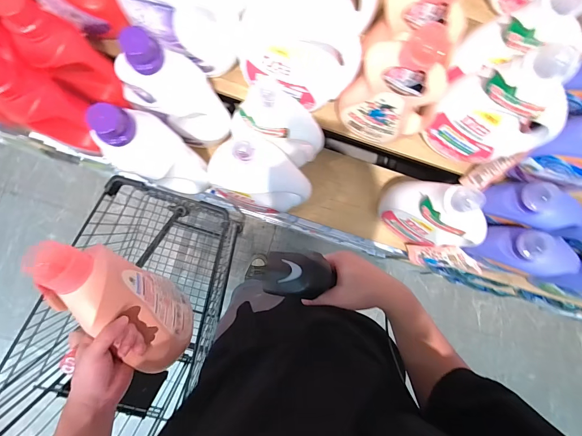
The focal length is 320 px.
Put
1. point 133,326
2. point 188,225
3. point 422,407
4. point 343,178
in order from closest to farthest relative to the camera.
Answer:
1. point 422,407
2. point 133,326
3. point 343,178
4. point 188,225

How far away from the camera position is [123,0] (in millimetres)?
567

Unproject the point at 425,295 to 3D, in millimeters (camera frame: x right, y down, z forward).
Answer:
(728, 417, 1692)

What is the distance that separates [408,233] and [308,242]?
2.617 ft

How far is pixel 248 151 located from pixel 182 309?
1.091 feet

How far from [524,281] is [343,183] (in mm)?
592

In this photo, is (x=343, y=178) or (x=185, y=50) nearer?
(x=185, y=50)

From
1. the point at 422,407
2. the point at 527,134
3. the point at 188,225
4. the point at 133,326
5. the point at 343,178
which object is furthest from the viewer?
the point at 188,225

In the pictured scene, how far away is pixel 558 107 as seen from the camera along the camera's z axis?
50.4 cm

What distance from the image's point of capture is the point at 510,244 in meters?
0.652

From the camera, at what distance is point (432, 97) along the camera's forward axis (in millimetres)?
549

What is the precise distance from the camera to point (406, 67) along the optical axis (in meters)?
0.483

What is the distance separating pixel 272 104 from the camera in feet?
1.849

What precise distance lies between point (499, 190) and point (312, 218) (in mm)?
452

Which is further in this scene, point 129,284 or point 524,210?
point 524,210

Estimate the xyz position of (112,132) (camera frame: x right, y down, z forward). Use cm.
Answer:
(-27.9, -13.4, 51.3)

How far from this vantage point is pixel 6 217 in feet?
5.280

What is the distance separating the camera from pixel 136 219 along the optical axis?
1061mm

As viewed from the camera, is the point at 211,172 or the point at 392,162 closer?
the point at 211,172

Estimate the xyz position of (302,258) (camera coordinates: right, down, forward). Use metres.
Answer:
(0.018, 0.057, 0.446)

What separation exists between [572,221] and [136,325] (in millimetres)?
876

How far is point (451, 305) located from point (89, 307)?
169.8cm

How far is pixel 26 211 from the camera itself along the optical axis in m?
1.605
